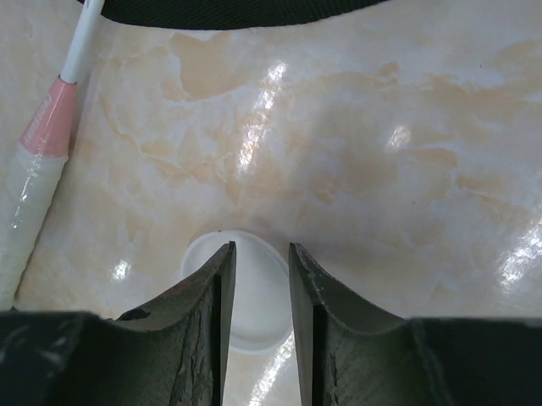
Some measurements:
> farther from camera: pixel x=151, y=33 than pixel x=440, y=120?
Yep.
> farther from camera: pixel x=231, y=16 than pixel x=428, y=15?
Yep.
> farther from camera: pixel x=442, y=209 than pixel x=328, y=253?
Nope.
